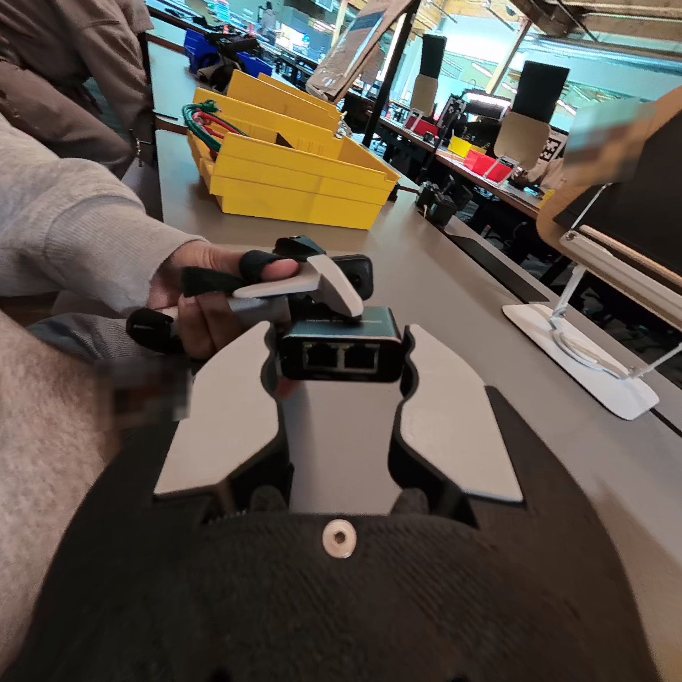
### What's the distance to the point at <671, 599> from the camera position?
21.5 centimeters

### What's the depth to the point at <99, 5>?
66.3 centimeters

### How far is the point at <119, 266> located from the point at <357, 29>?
136.2 centimeters

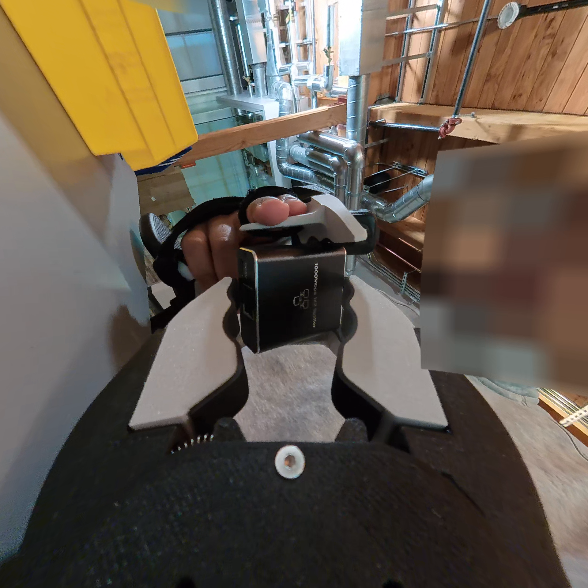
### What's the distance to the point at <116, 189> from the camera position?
28.0 centimeters

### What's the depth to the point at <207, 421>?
6.6 centimeters

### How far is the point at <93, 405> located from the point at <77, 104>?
28.6 centimeters

